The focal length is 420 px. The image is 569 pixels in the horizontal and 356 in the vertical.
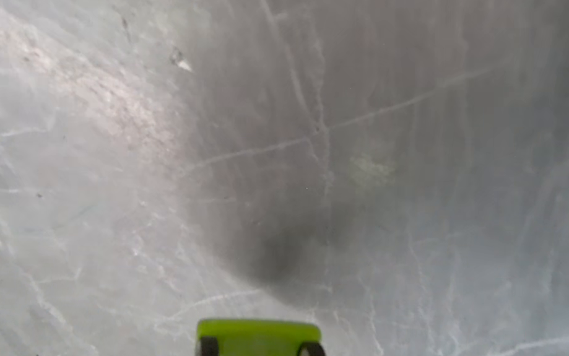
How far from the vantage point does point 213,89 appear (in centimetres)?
9.5

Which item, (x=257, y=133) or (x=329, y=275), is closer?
(x=257, y=133)

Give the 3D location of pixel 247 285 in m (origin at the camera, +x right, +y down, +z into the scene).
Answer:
(-0.011, 0.029, 0.125)

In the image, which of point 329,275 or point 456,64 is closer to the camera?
point 456,64

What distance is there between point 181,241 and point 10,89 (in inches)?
2.16

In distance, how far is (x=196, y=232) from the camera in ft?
0.377

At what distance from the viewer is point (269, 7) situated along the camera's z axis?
0.087m

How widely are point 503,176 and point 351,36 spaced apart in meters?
0.054

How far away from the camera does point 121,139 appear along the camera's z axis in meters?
0.100

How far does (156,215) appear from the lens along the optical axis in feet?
0.367

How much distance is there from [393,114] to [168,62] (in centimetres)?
5.4

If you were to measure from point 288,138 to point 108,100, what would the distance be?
0.044 metres

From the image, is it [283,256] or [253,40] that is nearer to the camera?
[253,40]

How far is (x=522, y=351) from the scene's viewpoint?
0.473ft

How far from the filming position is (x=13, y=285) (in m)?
0.121

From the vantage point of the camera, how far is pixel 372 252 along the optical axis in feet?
0.398

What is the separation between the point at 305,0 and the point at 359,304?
0.085 m

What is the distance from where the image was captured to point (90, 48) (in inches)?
3.51

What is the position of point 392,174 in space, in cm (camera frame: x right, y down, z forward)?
(2.7, -0.1, 10.9)

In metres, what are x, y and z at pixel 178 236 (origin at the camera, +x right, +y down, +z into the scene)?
(-0.030, 0.015, 0.115)

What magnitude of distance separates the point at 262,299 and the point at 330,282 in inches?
0.84
